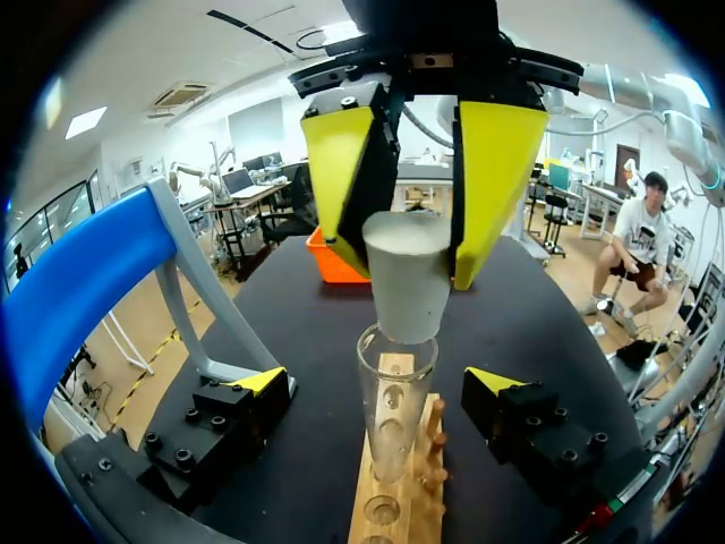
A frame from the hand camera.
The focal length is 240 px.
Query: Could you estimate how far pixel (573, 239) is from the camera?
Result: Looks like 97.4 in.
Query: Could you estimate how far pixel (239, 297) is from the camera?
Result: Looks like 17.5 in.
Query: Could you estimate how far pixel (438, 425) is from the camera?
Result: Looks like 8.3 in.
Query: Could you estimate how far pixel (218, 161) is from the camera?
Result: Looks like 85.4 in.
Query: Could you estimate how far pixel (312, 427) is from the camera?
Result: Looks like 8.9 in.
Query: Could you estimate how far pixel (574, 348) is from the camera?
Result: Looks like 10.7 in.
